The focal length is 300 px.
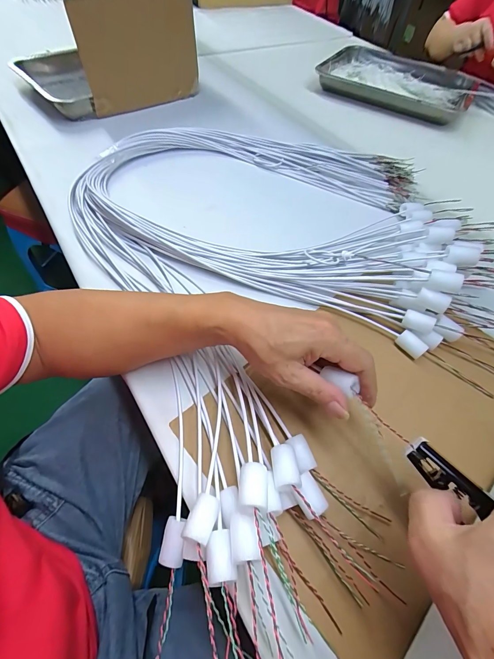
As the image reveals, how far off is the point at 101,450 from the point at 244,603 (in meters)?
0.289

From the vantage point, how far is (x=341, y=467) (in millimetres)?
305

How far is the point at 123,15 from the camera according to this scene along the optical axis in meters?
0.650

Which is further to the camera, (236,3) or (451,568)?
(236,3)

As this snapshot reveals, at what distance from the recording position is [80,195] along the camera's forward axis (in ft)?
1.563

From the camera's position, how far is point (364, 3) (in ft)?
6.109

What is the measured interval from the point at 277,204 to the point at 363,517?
56.2 cm

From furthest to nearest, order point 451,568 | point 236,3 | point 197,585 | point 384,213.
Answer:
point 236,3 > point 384,213 > point 197,585 > point 451,568

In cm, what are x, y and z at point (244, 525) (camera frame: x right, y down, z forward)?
(-0.2, 15.0, 23.3)

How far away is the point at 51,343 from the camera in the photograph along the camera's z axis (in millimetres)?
301

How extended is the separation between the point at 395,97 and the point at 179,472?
956 millimetres

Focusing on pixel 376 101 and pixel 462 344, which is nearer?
pixel 462 344

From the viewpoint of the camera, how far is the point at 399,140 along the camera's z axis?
0.862 metres

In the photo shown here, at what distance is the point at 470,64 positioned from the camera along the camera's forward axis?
0.830 metres

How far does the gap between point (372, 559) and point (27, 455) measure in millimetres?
450

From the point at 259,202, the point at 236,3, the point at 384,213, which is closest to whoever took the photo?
the point at 384,213

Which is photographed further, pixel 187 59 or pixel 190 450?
pixel 187 59

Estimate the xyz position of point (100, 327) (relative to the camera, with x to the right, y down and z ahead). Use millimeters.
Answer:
(-141, -2, 293)

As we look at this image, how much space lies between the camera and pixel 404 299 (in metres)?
0.372

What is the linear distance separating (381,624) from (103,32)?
113.5cm

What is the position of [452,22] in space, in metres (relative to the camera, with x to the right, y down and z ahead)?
(0.635, -0.947, 0.939)

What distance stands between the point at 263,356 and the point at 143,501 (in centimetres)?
45.0

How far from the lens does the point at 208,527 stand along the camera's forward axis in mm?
235
